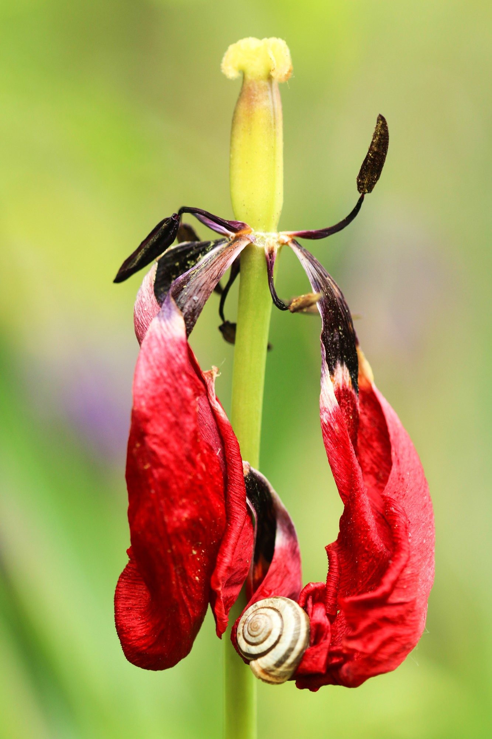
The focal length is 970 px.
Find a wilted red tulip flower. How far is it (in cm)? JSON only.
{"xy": [239, 506], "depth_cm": 12.9}
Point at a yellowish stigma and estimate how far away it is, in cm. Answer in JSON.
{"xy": [257, 130], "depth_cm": 14.1}
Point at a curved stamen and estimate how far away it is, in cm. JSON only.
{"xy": [363, 181], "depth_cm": 14.1}
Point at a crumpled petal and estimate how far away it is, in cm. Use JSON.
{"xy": [368, 519], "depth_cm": 13.0}
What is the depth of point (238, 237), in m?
0.140
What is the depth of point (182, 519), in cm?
12.2
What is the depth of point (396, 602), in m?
0.124
